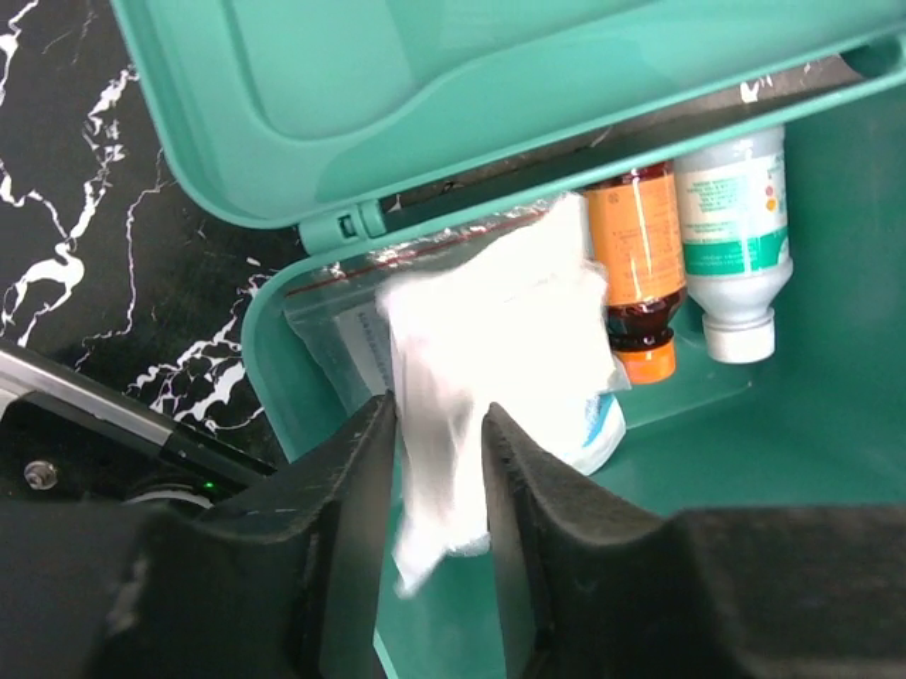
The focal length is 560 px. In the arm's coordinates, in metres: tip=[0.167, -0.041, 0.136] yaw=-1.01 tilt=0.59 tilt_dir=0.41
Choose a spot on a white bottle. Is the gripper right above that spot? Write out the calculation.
White bottle: pixel (731, 184)
Where the gripper would land: (434, 405)
Offset right in the image ≈ 0.123 m
Offset up in the image ≈ 0.060 m
Image right, in the arm's axes = (cos(yaw), sin(yaw)) = (cos(-1.01), sin(-1.01)) = (0.532, -0.847)
Image up, in the arm's axes = (-sin(yaw), cos(yaw)) = (0.847, 0.532)
Move = offset right × image right + offset up × image up = 0.123 × (0.532, -0.847) + 0.060 × (0.847, 0.532) = (0.116, -0.072) m
Goal = tip + move = (0.167, -0.041) + (0.116, -0.072) = (0.283, -0.113) m
Distance to move = √(0.116² + (-0.072)²) = 0.137 m
Lined up (within 0.02 m)? 0.137 ≥ 0.02, so no
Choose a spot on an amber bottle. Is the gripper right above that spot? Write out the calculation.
Amber bottle: pixel (633, 222)
Where the gripper would land: (434, 405)
Offset right in the image ≈ 0.085 m
Offset up in the image ≈ 0.045 m
Image right, in the arm's axes = (cos(yaw), sin(yaw)) = (cos(-1.01), sin(-1.01)) = (0.532, -0.847)
Image up, in the arm's axes = (-sin(yaw), cos(yaw)) = (0.847, 0.532)
Move = offset right × image right + offset up × image up = 0.085 × (0.532, -0.847) + 0.045 × (0.847, 0.532) = (0.083, -0.048) m
Goal = tip + move = (0.167, -0.041) + (0.083, -0.048) = (0.250, -0.089) m
Distance to move = √(0.083² + (-0.048)²) = 0.096 m
Lined up (within 0.02 m)? 0.096 ≥ 0.02, so no
